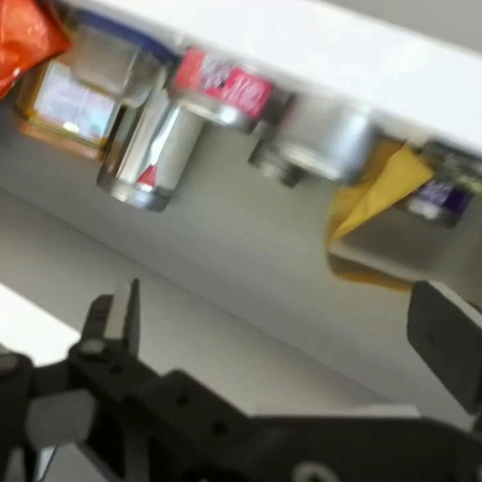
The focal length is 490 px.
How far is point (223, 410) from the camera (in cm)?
8.8
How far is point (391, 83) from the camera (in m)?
0.262
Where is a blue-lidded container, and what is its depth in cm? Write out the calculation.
Pixel: (120, 59)
Edge pixels: (76, 40), (158, 81)
Apparent span = √((158 - 76)² + (81 - 40)²) = 92 px
Actual span ≈ 7.0 cm
Depth = focal length × actual span / apparent span = 490 × 7.0 / 92 = 37.3 cm
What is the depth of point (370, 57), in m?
0.264
